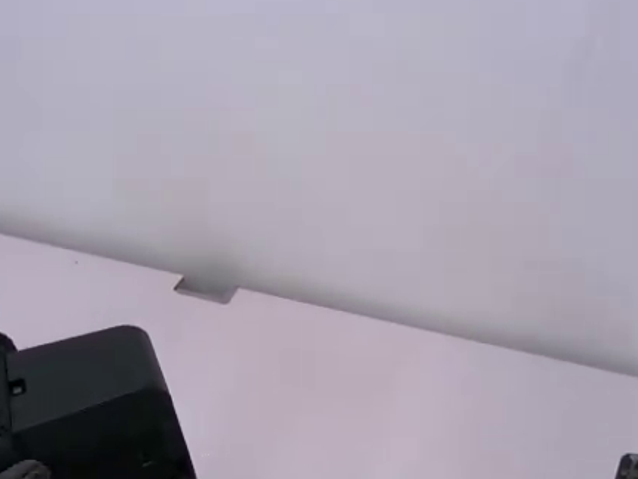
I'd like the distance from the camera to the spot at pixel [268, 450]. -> The spot at pixel [268, 450] sits about 46.2 centimetres away.
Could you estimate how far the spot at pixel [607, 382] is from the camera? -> It's 55.3 centimetres away.
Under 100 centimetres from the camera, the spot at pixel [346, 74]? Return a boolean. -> true
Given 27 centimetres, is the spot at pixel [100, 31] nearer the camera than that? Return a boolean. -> false
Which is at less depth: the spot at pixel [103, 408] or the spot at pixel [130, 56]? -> The spot at pixel [103, 408] is in front.
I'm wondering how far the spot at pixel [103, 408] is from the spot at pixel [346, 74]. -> Looks like 39.9 centimetres.
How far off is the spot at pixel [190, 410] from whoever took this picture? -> Somewhere near 49.1 centimetres.
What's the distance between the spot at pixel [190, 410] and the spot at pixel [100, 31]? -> It comes to 36.1 centimetres.
